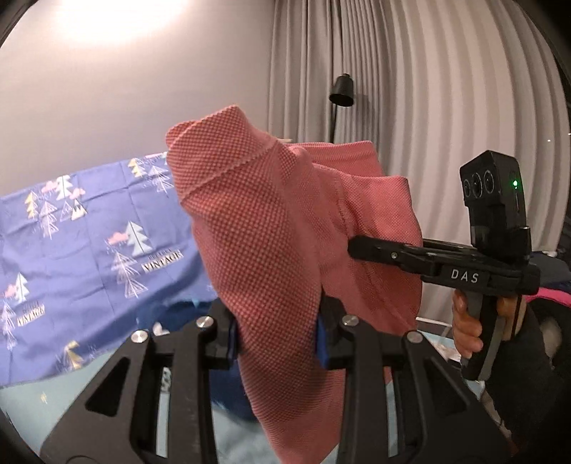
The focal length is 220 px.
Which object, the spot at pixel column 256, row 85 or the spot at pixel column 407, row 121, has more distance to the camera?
The spot at pixel column 256, row 85
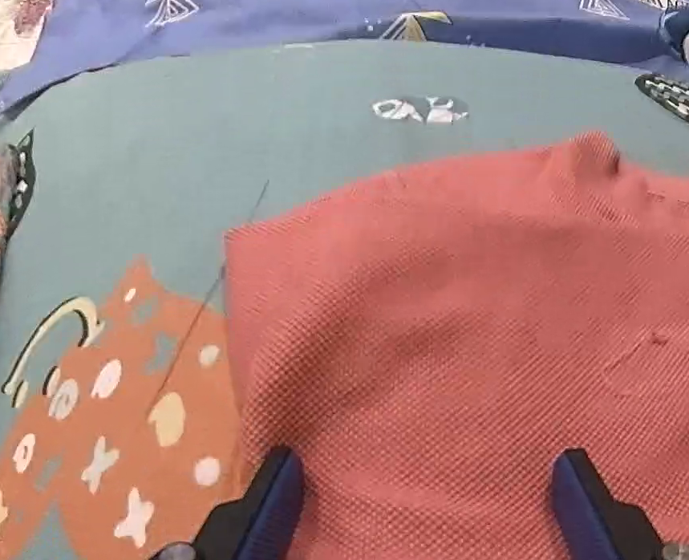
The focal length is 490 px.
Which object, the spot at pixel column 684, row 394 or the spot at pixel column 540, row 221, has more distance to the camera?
The spot at pixel column 540, row 221
